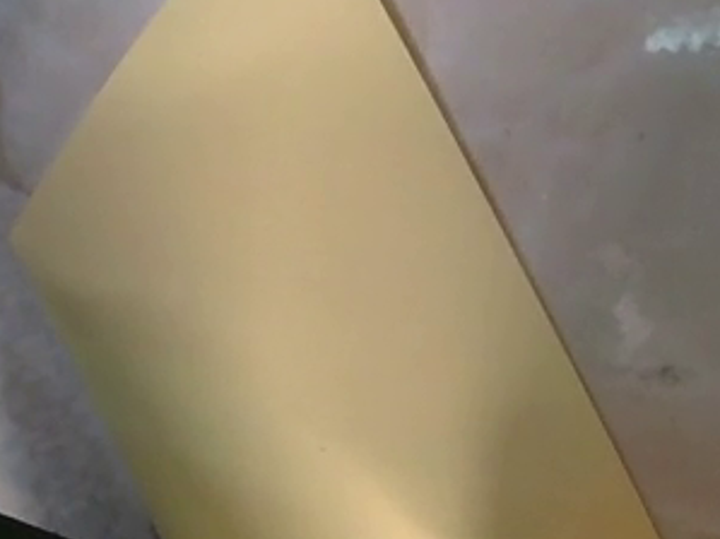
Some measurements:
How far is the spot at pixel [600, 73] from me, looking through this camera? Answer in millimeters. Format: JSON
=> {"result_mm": 73}
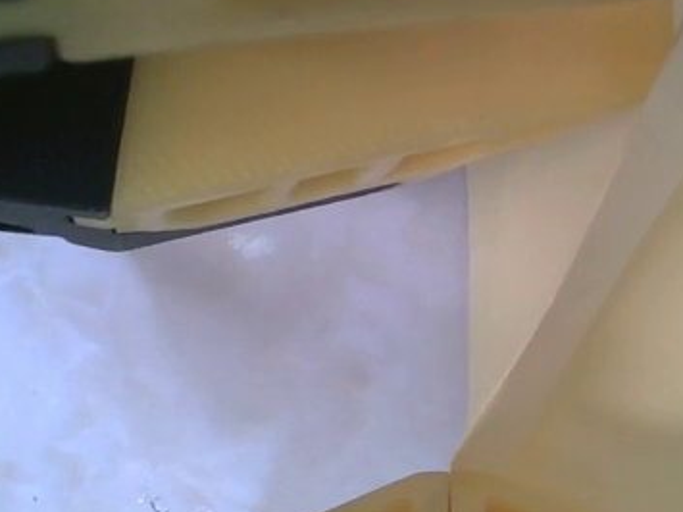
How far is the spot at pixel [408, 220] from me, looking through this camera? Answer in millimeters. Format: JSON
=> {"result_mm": 139}
